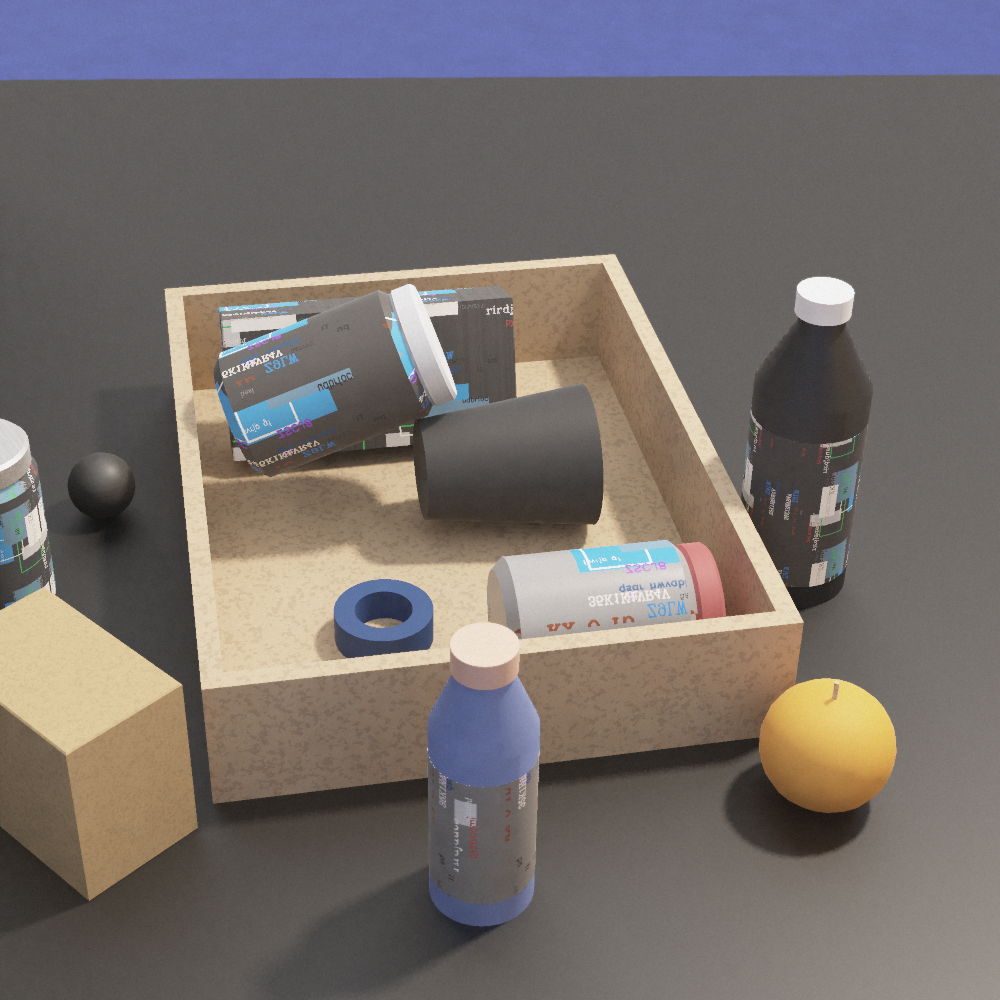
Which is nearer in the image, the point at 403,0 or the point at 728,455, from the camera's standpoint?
the point at 728,455

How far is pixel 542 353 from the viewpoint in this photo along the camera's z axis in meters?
1.279

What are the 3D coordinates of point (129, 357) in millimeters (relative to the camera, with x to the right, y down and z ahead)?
(-255, -98, 1284)

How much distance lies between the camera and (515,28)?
3.537 meters

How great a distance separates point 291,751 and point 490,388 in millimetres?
330

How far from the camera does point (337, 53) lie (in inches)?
134.75

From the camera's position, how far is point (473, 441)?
1071mm

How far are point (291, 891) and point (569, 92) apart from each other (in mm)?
973

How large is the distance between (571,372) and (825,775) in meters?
0.446

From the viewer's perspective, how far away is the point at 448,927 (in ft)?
2.849

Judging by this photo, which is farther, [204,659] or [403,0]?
[403,0]

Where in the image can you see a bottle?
(483,781)

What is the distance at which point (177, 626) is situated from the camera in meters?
1.046

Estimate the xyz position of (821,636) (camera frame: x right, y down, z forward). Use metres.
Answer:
(0.180, 0.077, 1.047)

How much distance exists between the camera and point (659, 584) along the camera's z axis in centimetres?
96.5

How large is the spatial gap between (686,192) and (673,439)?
0.453 meters

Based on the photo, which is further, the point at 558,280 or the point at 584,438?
the point at 558,280

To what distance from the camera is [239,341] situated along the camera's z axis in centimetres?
113.3
